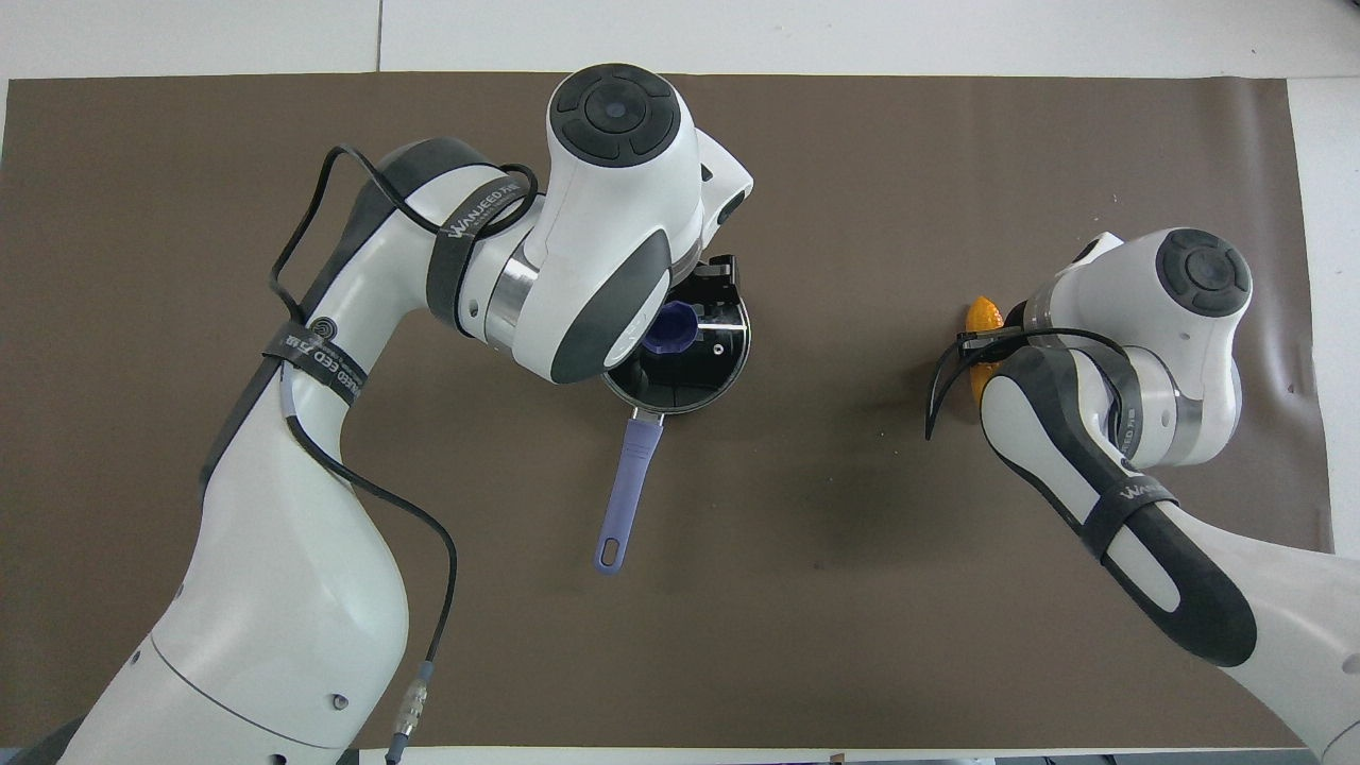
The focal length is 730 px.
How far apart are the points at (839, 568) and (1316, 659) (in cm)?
48.8
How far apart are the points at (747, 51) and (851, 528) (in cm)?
59.8
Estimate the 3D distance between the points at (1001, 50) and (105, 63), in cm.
112.3
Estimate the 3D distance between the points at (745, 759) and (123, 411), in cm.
82.0
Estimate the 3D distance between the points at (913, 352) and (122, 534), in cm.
93.9
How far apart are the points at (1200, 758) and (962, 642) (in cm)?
29.9
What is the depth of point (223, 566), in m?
0.337
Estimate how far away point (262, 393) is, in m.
0.382
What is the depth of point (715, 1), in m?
0.916
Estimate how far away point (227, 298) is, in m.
0.872
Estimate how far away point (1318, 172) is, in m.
0.881
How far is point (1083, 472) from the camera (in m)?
0.485
